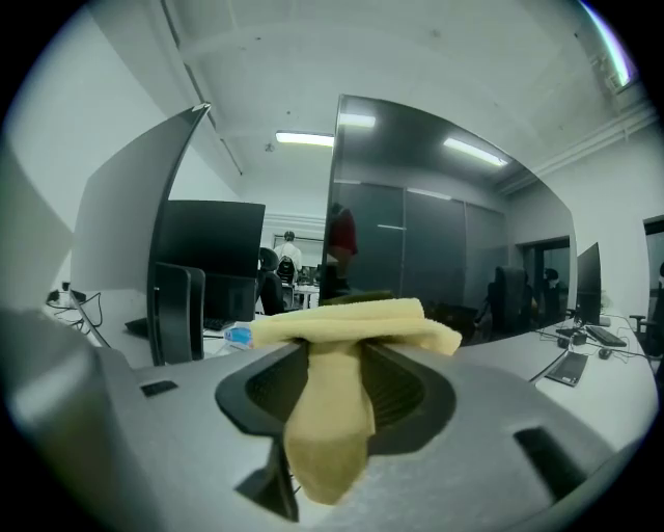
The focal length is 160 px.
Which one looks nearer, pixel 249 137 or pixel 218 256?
pixel 218 256

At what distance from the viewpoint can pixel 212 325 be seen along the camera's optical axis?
545 mm

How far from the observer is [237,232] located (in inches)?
16.96

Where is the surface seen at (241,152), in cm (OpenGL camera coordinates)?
(-199.5, 235.4, -271.7)

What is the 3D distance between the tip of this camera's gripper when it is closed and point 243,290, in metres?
0.428

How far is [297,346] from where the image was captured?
8.6 centimetres

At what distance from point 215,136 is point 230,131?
0.314m

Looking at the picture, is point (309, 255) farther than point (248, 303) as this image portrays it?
Yes

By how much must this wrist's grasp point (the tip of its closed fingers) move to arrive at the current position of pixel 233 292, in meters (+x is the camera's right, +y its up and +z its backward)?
(-0.298, -0.045, -0.325)

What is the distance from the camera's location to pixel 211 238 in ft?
1.363

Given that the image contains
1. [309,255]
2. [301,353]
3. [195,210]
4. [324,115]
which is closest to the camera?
[301,353]

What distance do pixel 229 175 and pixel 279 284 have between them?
10.538 ft

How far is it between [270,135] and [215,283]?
3.226m

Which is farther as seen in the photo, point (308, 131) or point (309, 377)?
point (308, 131)

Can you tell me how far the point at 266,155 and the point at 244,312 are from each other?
3.615 m

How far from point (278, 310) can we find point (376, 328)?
1.012 metres

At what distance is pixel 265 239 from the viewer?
334.0cm

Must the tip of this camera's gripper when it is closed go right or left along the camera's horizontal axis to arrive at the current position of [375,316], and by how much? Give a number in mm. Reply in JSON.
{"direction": "right", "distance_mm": 32}

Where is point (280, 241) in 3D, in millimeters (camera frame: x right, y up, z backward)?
(-1220, 443, -3529)

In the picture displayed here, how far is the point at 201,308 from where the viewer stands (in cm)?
29.7

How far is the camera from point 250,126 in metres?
2.083

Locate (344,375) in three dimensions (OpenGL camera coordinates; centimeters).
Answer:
(0.8, -7.7, -9.1)

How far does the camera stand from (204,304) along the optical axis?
0.410 meters

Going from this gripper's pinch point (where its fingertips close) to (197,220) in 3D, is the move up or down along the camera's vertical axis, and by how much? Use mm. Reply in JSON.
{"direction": "up", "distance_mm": 181}

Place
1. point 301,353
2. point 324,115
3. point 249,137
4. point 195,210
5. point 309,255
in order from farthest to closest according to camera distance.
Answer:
point 309,255 > point 249,137 > point 324,115 > point 195,210 > point 301,353

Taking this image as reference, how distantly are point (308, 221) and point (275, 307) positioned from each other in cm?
243.1

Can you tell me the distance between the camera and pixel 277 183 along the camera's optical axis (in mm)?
3310
